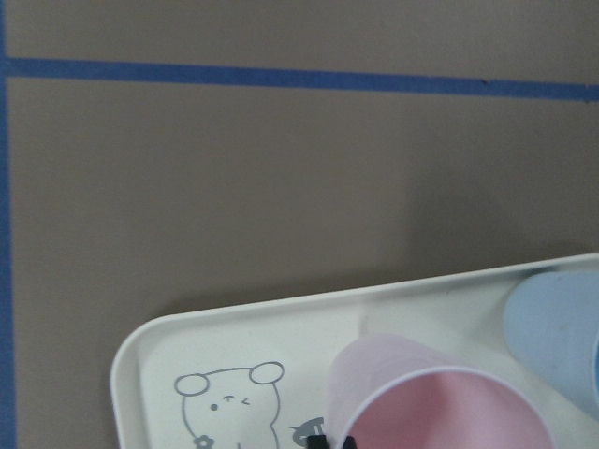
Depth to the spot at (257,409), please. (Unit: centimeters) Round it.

24 centimeters.

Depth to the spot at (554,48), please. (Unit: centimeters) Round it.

26 centimeters.

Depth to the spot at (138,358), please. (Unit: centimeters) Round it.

23 centimeters.

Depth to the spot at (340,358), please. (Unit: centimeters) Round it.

24 centimeters.

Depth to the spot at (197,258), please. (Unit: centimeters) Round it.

24 centimeters.

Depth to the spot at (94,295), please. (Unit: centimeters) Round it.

23 centimeters.

